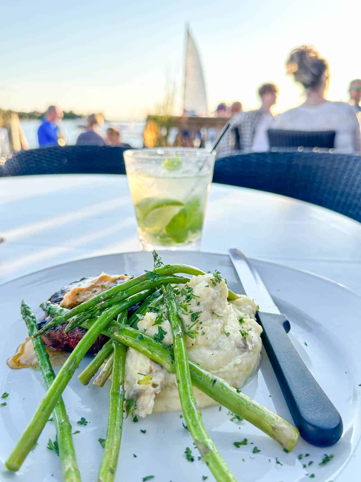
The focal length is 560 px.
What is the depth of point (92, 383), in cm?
35.9
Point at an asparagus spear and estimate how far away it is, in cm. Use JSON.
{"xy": [209, 385], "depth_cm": 33.4}
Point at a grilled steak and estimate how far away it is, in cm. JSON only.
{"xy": [77, 332], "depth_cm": 39.2}
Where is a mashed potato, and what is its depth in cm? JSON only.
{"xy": [206, 348], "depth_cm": 36.9}
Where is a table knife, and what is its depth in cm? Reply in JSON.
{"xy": [289, 363], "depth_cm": 35.4}
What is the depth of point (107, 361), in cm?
36.7
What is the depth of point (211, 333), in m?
0.38
